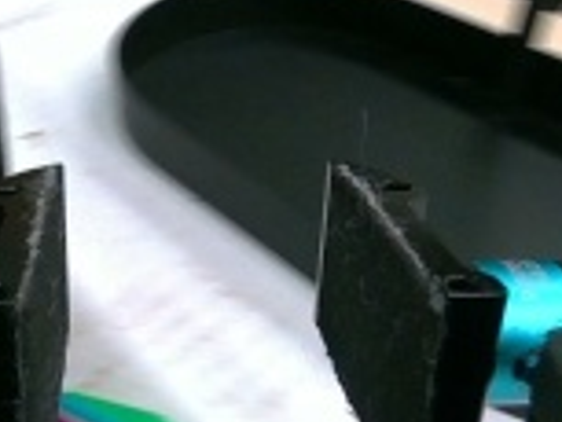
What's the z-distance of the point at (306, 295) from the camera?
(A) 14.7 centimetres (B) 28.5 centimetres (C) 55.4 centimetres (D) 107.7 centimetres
B
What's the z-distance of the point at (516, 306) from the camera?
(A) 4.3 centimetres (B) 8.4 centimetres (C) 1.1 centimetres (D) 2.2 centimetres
B
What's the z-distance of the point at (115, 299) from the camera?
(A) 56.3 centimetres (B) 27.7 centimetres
B
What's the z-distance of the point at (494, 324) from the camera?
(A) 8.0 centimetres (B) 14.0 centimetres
A
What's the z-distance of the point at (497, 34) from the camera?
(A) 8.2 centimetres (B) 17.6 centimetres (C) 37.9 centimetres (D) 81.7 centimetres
C
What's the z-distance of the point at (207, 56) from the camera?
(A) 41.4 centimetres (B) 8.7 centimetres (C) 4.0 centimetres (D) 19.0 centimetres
A
